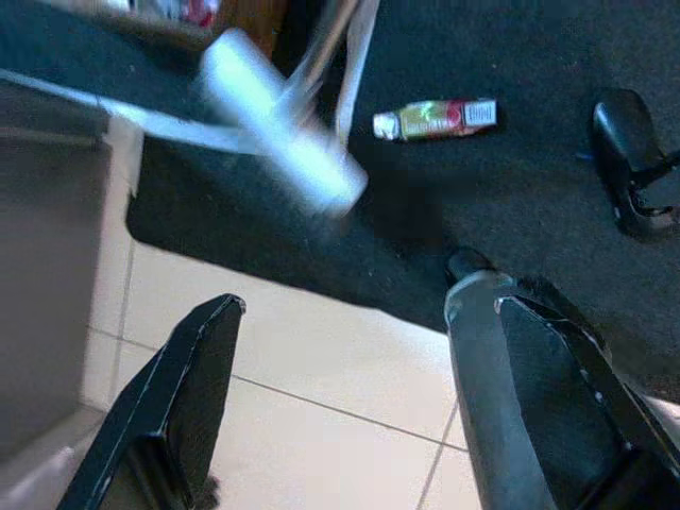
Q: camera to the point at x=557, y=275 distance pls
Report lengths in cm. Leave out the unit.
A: 58
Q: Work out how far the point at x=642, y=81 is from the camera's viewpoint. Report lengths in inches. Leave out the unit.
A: 21
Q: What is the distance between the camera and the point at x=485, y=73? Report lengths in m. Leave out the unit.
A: 0.56
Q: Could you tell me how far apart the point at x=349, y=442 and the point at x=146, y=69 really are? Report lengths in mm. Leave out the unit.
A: 658
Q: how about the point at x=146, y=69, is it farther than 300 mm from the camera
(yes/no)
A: Yes.
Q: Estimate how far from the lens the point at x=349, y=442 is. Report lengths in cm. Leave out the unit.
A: 69
